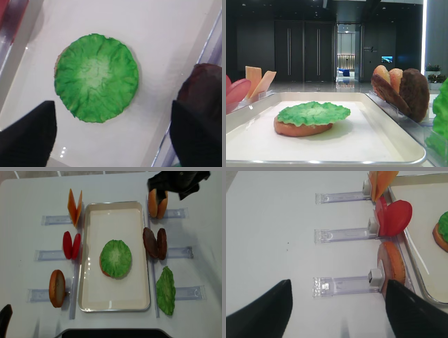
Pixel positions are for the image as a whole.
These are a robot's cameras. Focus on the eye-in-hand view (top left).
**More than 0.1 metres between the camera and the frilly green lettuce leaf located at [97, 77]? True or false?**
true

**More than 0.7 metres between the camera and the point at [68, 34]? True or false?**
false

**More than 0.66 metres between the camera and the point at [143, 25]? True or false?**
false

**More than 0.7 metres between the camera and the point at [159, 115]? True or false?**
false

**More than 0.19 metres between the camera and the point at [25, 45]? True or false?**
true

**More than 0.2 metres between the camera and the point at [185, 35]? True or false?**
true

